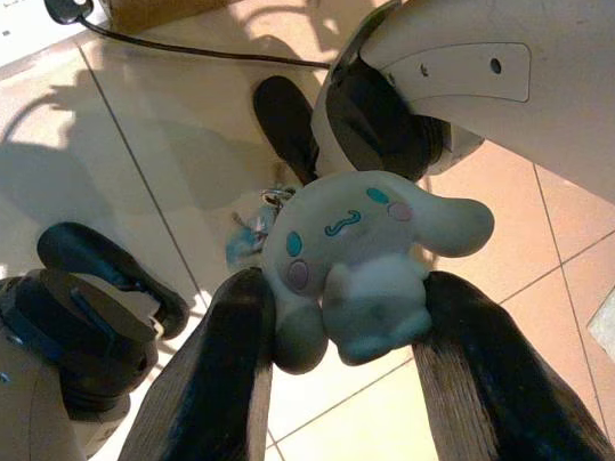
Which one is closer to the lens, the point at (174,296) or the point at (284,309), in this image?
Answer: the point at (284,309)
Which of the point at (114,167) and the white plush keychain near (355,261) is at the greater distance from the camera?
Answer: the point at (114,167)
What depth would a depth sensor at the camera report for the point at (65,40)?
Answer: approximately 52.4 cm
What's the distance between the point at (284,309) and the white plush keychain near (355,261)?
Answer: approximately 1.6 cm
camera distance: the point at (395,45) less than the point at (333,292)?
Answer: nope
